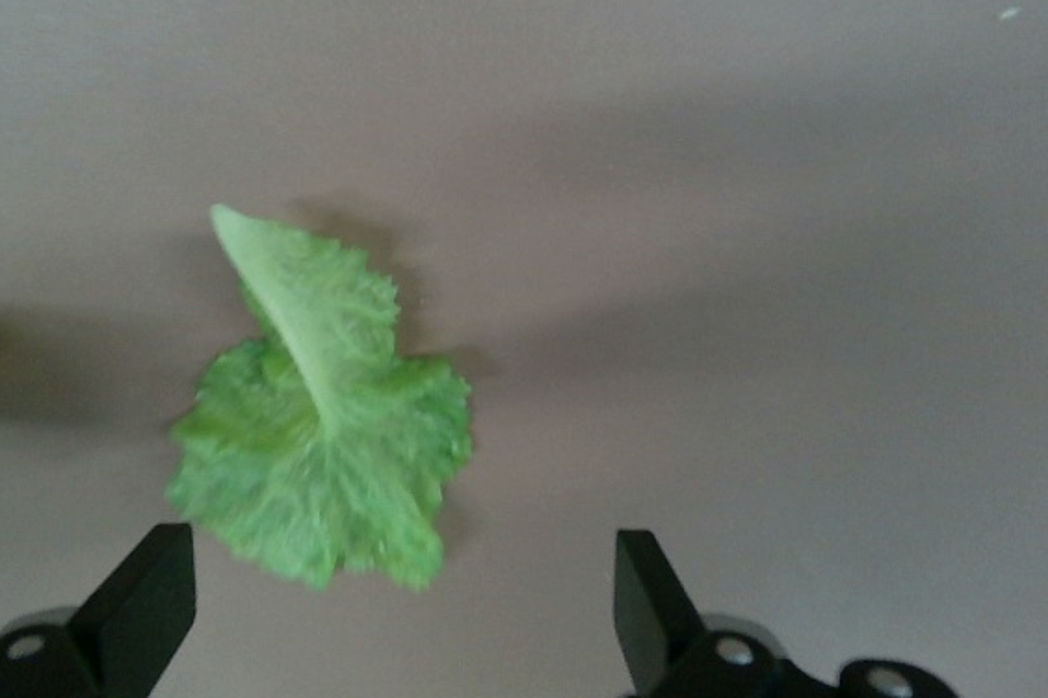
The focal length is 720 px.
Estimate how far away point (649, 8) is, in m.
0.25
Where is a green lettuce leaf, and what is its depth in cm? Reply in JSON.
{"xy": [324, 439], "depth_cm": 26.6}
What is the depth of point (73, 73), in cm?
24.0
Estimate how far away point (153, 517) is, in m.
0.29
